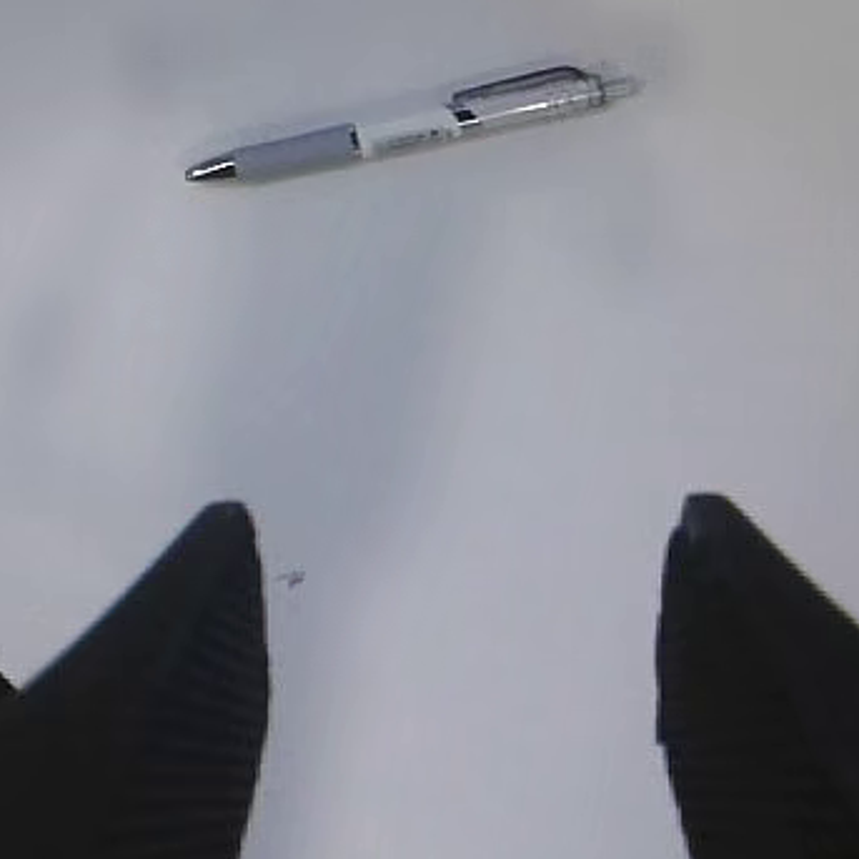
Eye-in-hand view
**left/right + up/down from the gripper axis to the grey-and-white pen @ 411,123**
left 10 millimetres, down 46 millimetres

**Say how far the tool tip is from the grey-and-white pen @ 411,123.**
285 millimetres

